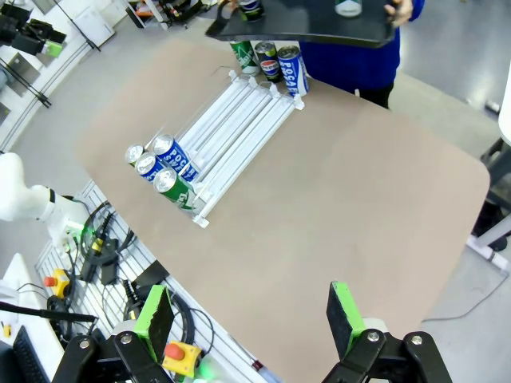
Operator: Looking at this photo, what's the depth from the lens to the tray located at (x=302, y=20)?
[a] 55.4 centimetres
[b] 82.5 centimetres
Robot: a
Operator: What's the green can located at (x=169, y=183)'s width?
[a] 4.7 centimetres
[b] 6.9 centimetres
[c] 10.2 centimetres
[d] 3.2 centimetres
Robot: a
